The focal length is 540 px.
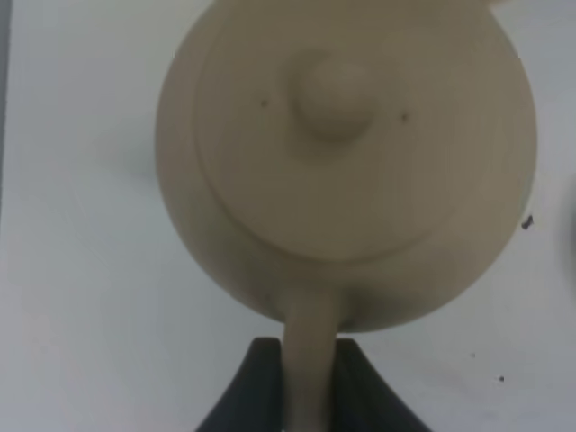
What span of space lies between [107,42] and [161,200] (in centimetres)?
8.1

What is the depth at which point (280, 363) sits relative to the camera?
10.5 cm

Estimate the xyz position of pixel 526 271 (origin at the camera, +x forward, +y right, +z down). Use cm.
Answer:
(23.9, 10.2, 2.2)

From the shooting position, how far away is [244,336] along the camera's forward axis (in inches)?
11.57

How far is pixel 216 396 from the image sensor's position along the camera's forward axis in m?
0.311

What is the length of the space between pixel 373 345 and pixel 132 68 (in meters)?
0.181

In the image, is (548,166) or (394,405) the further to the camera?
(548,166)

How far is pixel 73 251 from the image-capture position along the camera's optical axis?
0.310 meters

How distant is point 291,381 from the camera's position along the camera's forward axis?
10.2 cm

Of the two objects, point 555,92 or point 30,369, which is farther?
point 30,369

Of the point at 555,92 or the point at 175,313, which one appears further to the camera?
the point at 175,313

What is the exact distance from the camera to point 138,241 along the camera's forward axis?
29.7 centimetres

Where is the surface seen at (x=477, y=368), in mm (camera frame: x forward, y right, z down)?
(259, 87, 70)

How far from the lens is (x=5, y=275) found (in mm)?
325

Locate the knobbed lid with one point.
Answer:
(335,94)

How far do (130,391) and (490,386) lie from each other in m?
0.203

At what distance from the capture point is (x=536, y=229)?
233mm

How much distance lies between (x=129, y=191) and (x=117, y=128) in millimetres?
33
